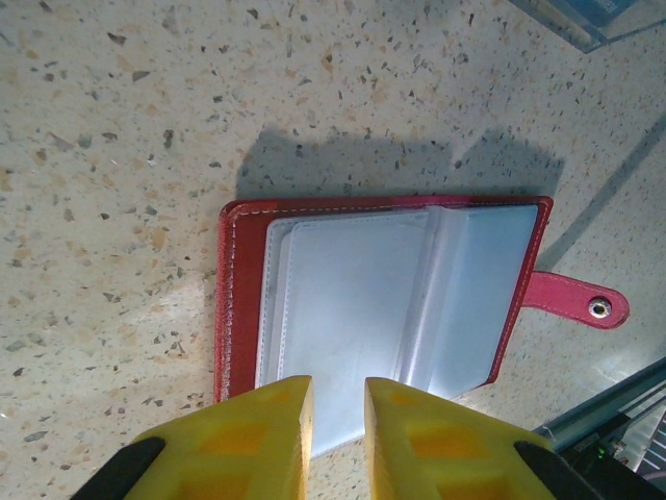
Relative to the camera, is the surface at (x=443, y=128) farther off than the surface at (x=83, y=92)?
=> yes
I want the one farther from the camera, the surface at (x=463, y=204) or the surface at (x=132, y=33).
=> the surface at (x=463, y=204)
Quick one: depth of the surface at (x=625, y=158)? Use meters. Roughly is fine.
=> roughly 0.23 m
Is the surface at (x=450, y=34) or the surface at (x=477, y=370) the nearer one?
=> the surface at (x=450, y=34)
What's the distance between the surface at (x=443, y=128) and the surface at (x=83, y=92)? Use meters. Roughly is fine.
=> roughly 0.11 m
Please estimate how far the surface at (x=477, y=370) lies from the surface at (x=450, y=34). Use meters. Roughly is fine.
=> roughly 0.15 m
